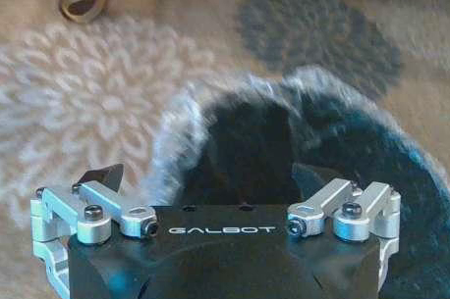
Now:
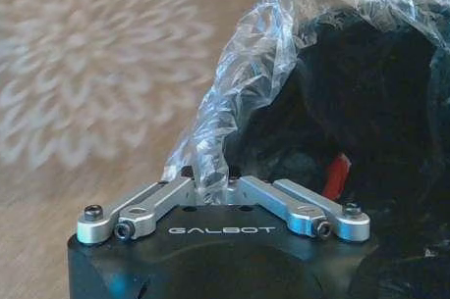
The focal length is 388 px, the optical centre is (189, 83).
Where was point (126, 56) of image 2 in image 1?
[159, 130]
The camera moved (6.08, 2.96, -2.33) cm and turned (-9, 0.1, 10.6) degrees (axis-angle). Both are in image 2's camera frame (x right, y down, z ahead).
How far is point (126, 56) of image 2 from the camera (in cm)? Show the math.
Match in image 1: (159, 130)
Lens distortion: small
Corrected for the turn = (159, 130) rotated by (9, -0.1, -10.6) degrees = (162, 74)
Disparity in x = 162 - 126 = 36 px
Pixels from centre = 162 - 189 = -27 px
Depth = (focal length * move right - pixels from centre * move ahead) / disparity = (388 * 6.08 - (-27) * (-2.33)) / 36 = (2359.04 - 62.91) / 36 = 2296.13 / 36 = 63.8 cm
